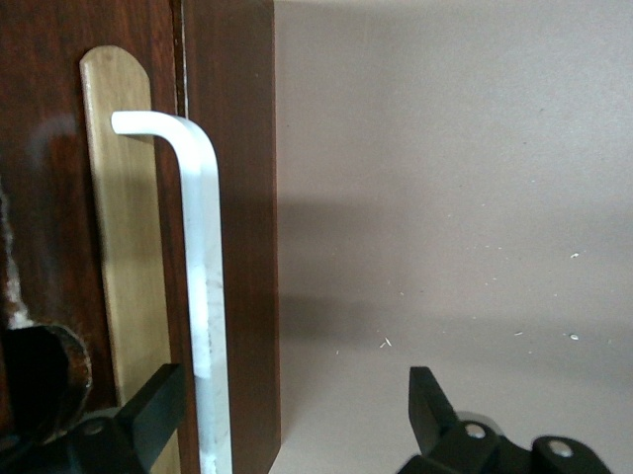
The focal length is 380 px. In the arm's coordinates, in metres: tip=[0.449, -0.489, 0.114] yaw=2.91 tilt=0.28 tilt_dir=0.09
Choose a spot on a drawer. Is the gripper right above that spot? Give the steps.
Drawer: at (124, 227)
Spot straight below the gripper: (349, 297)
Error right in the image ≈ -0.051 m
Error up in the image ≈ 0.072 m
Image right, in the arm's axes = (cos(yaw), sin(yaw)) = (cos(2.91), sin(2.91)) = (-0.973, 0.230)
Image up, in the arm's axes = (-sin(yaw), cos(yaw)) = (-0.230, -0.973)
Move = error right · image right + error up · image up = -0.051 · (-0.973, 0.230) + 0.072 · (-0.230, -0.973) = (0.033, -0.082) m
New position = tip + move = (0.449, -0.489) + (0.033, -0.082) = (0.482, -0.571) m
Distance to move = √(0.033² + (-0.082)²) = 0.088 m
Lined up (within 0.02 m)? 0.088 ≥ 0.02, so no
